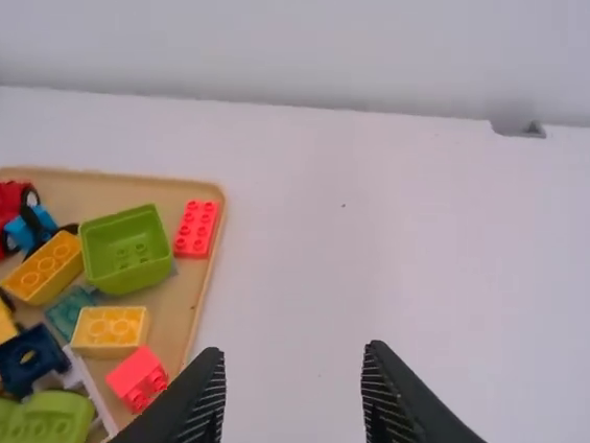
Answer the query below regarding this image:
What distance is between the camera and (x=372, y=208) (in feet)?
1.387

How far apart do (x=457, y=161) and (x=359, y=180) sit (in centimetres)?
12.7

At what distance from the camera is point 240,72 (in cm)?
54.5

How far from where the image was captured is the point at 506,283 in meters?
0.365

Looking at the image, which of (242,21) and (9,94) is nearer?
(242,21)

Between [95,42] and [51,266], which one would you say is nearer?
[51,266]

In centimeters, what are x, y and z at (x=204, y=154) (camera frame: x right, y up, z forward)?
(-10.6, 7.8, 47.3)

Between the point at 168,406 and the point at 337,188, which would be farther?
the point at 337,188

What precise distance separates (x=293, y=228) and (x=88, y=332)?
19.8 centimetres

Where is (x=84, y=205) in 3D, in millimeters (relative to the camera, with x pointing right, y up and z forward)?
(-212, 16, 406)

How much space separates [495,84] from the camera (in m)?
0.529

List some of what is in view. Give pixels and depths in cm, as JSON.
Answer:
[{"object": "dark blue block", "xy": [28, 360], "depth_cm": 25.7}]

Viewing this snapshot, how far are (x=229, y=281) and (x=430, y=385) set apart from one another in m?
0.181

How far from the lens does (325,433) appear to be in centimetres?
27.8

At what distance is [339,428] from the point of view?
0.280 metres

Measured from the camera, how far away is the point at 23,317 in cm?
32.4

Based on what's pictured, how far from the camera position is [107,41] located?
52.5 cm

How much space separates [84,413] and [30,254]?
16.8 cm
